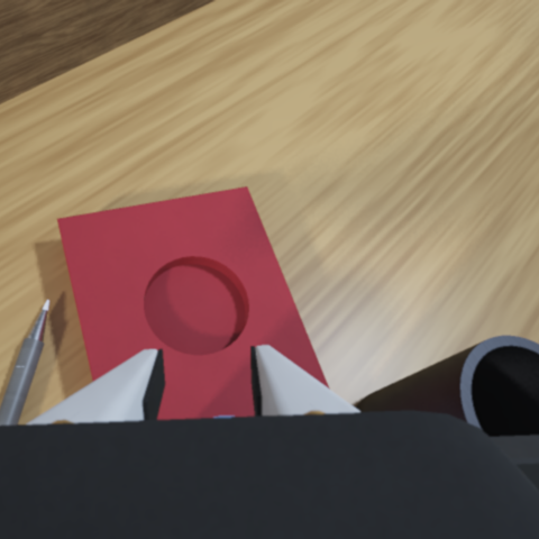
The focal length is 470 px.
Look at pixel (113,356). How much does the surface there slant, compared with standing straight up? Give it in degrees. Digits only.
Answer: 90
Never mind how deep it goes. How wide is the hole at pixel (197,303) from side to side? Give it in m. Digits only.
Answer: 0.041
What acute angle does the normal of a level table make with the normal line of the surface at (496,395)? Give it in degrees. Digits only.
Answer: 90
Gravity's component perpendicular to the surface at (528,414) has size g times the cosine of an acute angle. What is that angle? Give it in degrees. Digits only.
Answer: 90
